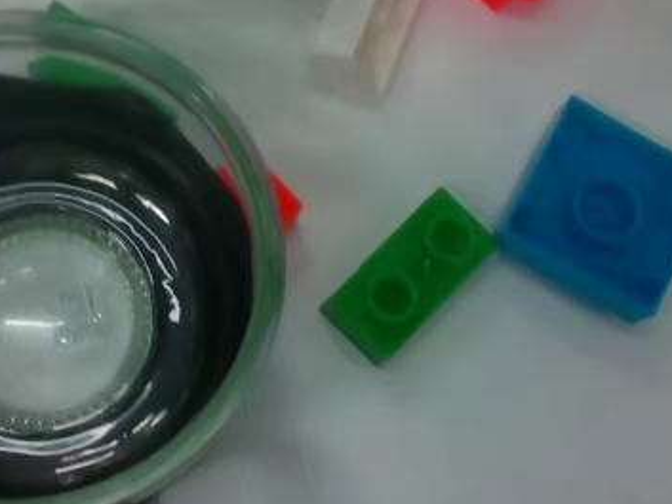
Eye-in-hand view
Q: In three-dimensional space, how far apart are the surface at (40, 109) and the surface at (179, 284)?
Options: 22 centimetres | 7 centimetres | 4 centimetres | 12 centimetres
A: 4 centimetres
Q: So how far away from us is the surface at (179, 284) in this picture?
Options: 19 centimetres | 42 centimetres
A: 19 centimetres
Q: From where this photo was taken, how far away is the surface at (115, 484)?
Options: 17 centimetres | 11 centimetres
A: 17 centimetres
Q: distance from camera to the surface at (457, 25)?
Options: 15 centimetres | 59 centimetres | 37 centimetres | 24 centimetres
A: 24 centimetres
